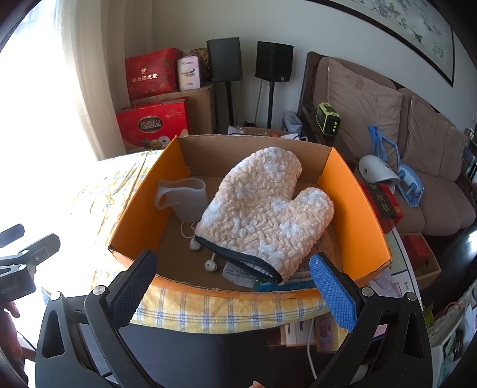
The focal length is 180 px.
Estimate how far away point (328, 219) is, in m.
0.227
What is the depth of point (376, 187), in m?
0.375
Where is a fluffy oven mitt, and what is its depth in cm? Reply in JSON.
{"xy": [262, 215], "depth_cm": 24.0}
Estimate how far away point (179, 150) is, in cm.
32.5
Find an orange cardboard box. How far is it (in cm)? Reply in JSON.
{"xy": [354, 206], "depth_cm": 22.2}
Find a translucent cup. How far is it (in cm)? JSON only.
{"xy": [184, 200], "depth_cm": 24.8}
